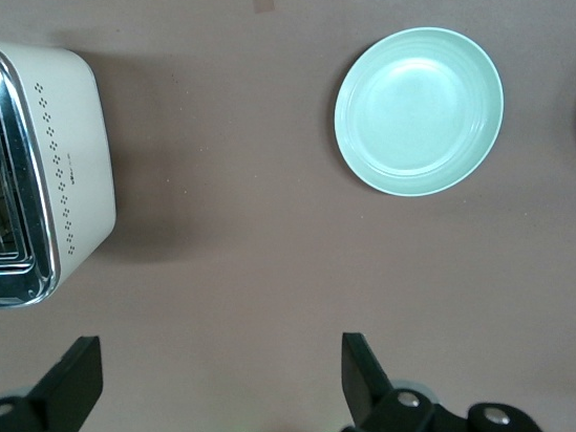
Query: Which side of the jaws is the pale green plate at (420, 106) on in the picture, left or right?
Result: right
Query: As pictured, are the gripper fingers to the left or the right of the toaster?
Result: right
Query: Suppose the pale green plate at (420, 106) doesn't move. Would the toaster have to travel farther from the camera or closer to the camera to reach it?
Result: farther
